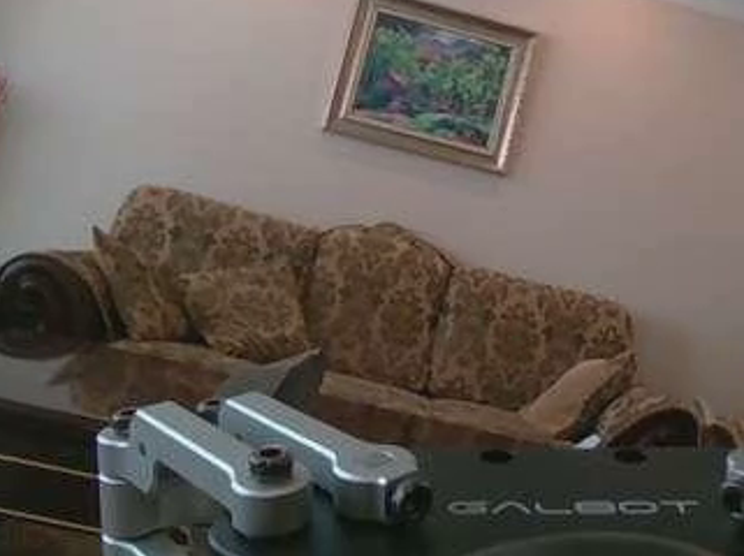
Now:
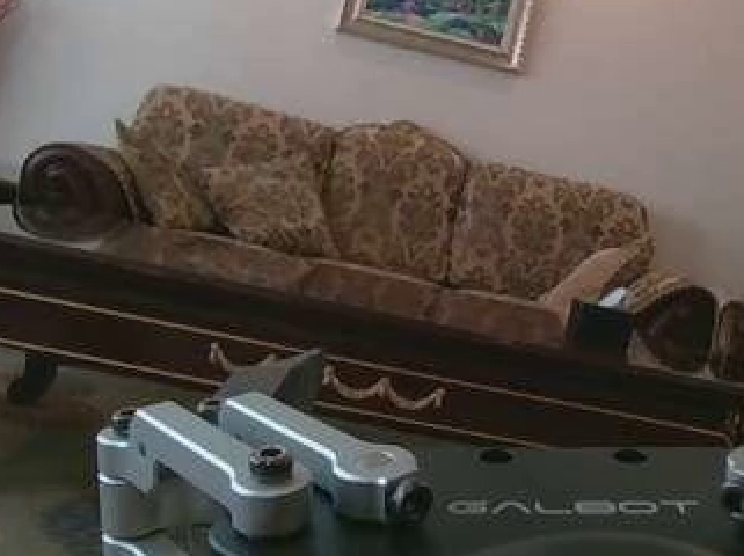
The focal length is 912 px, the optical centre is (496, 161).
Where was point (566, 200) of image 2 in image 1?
[550, 307]
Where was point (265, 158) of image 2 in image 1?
[245, 263]
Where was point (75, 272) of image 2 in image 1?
[28, 429]
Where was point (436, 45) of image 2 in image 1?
[422, 145]
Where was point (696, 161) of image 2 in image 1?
[682, 265]
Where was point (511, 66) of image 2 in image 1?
[496, 167]
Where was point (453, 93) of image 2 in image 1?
[438, 194]
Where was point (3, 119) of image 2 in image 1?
out of view
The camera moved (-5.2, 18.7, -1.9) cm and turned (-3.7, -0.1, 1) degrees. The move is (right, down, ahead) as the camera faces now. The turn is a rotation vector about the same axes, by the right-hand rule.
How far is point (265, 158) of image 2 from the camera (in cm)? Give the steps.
Match in image 1: (245, 263)
Lens distortion: small
Without the rotation = (245, 263) rotated by (3.7, 0.1, -1) degrees = (249, 208)
Disparity in y = 208 - 158 = 50 px
Pixels from centre = 208 - 161 = 47 px
Depth = (focal length * move down - pixels from centre * move ahead) / disparity = (912 * 18.7 - 47 * (-1.9)) / 50 = (17054.4 - (-89.3)) / 50 = 17143.7 / 50 = 342.9 cm
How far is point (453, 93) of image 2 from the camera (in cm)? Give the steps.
Match in image 1: (438, 194)
Lens distortion: small
Without the rotation = (438, 194) rotated by (3.7, 0.1, -1) degrees = (440, 136)
Disparity in y = 136 - 93 = 43 px
Pixels from centre = 136 - 161 = -25 px
Depth = (focal length * move down - pixels from centre * move ahead) / disparity = (912 * 18.7 - (-25) * (-1.9)) / 43 = (17054.4 - 47.5) / 43 = 17006.9 / 43 = 395.5 cm
